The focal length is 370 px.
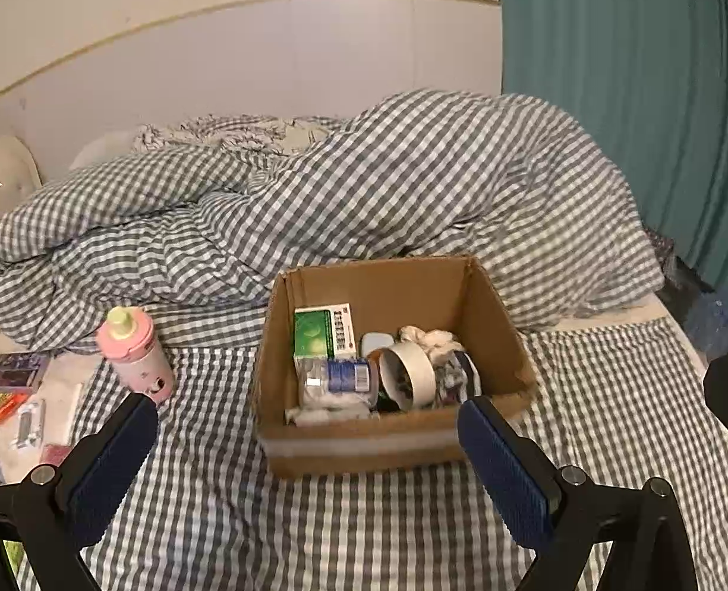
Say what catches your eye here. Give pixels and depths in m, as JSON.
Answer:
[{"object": "cardboard box", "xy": [397, 438], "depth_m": 0.314}, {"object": "small plastic bottle", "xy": [334, 378], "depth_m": 0.406}, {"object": "green medicine carton", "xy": [325, 328], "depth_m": 0.465}, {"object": "checked bed sheet", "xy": [322, 556], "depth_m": 0.315}, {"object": "pink bottle", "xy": [134, 353], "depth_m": 0.390}, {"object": "heaped duvet", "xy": [350, 206], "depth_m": 0.440}]

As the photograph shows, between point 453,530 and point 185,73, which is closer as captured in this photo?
point 453,530

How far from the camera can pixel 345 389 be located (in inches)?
15.83

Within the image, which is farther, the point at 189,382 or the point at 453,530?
the point at 189,382

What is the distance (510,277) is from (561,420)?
209 mm

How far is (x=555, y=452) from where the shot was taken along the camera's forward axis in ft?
1.29

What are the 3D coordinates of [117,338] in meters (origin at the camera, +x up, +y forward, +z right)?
(-0.057, 0.386, -0.310)

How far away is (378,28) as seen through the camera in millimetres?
967

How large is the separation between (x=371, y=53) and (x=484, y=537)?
1.27 meters

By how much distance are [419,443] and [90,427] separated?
45.6 centimetres

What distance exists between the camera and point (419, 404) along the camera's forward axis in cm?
40.1

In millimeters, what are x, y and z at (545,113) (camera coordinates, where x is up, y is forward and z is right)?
(312, 527, 330)

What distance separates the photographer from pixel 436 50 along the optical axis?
3.357 feet

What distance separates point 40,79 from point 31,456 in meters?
1.44

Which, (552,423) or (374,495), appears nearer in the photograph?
(374,495)

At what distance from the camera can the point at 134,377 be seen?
41.5 cm

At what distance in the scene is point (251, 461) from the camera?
1.313ft

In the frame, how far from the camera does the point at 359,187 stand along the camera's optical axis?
43.3cm
